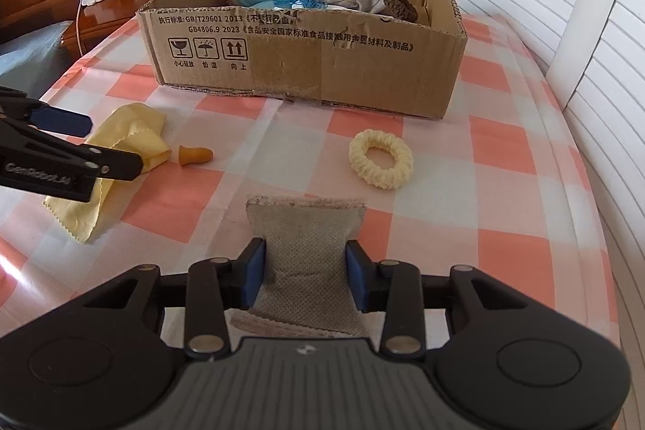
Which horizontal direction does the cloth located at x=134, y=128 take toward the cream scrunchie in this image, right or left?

right

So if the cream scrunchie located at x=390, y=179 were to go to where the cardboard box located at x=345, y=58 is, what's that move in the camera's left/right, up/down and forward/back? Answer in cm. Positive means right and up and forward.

-2.5, 8.4, 1.9

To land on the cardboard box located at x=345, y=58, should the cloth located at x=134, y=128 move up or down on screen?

up

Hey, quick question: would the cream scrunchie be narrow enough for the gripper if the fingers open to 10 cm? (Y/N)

Y

